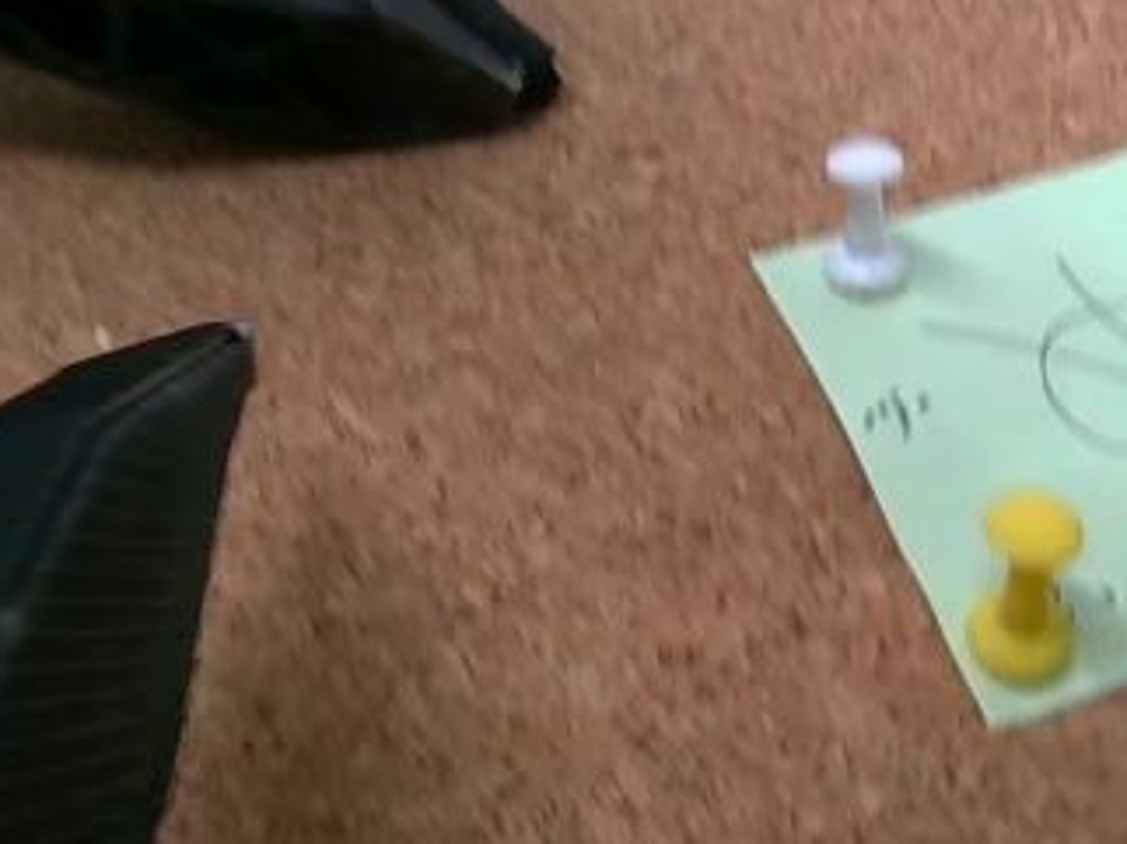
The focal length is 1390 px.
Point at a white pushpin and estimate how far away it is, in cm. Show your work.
Pixel: (862, 166)
Edges: (866, 138), (866, 295)
Size in pixels = 295 − 138 = 157 px
Actual size ≈ 1.5 cm
Distance = focal length × actual size ÷ size in pixels = 1390 × 1.5 ÷ 157 = 13.3 cm
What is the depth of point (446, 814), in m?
0.097
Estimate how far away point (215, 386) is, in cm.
9.4
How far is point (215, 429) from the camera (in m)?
0.093
